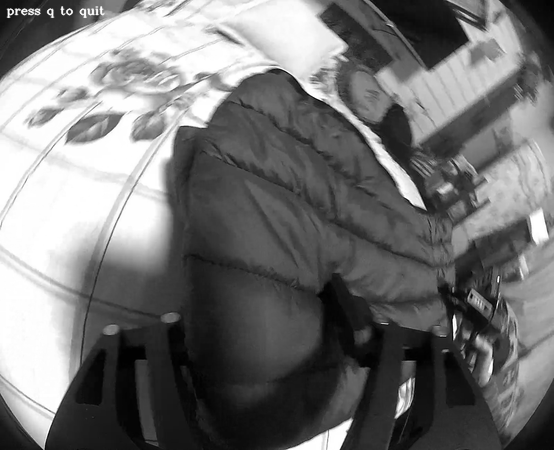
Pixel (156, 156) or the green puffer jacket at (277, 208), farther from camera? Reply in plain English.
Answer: Between the green puffer jacket at (277, 208) and pixel (156, 156), the one that lies farther from the camera is pixel (156, 156).
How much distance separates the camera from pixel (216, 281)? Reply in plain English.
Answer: In this image, the depth of pixel (216, 281) is roughly 0.080 m.
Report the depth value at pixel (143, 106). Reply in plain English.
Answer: In this image, the depth of pixel (143, 106) is roughly 0.186 m.
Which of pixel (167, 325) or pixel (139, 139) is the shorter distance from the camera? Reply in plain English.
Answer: Measured from the camera, the closer of pixel (167, 325) and pixel (139, 139) is pixel (167, 325).
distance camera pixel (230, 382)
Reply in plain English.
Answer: From the lens, pixel (230, 382) is about 0.065 m away.
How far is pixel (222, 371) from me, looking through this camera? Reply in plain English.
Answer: Relative to the camera, pixel (222, 371) sits at a depth of 0.065 m.
